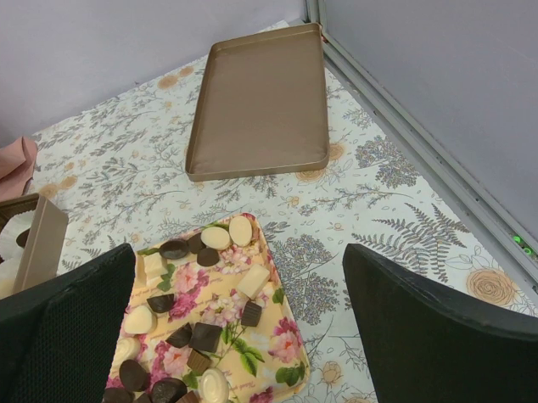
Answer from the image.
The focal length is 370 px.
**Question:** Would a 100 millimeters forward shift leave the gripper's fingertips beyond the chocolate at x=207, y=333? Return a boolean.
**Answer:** True

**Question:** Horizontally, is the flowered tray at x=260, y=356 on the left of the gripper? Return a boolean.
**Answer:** False

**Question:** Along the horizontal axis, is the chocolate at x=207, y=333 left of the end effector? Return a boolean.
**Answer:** True

